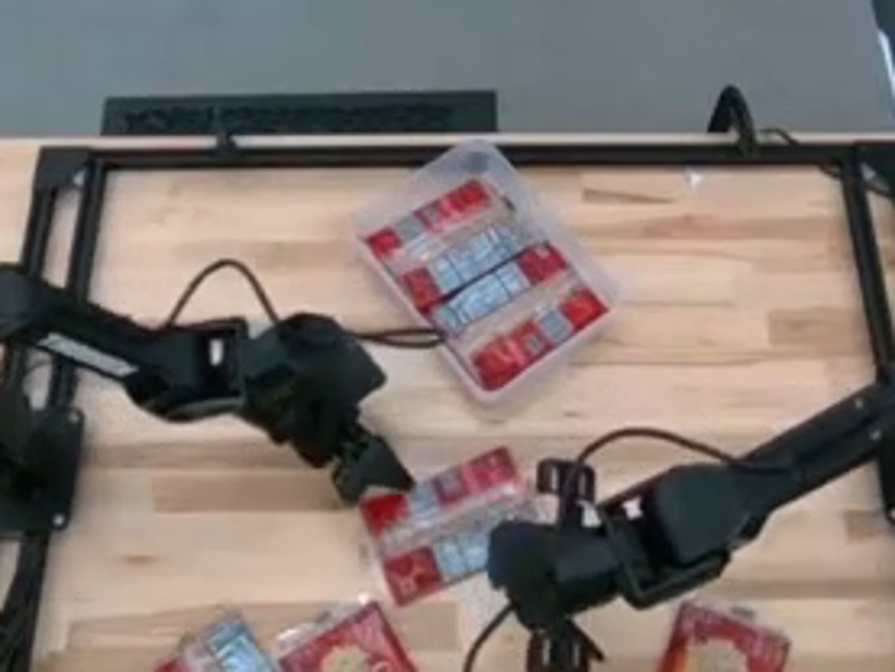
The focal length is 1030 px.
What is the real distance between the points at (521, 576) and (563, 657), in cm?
12.4
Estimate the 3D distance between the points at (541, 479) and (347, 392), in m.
0.195
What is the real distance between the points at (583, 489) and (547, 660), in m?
0.148
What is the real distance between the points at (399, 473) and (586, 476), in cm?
18.4
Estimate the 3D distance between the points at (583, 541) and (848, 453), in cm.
20.1
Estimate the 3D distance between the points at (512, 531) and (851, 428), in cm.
28.7
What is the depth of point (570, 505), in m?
0.897
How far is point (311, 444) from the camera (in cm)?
94.9
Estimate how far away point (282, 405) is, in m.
0.921
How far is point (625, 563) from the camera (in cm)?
75.1
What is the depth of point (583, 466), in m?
0.909
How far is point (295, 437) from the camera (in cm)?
94.1
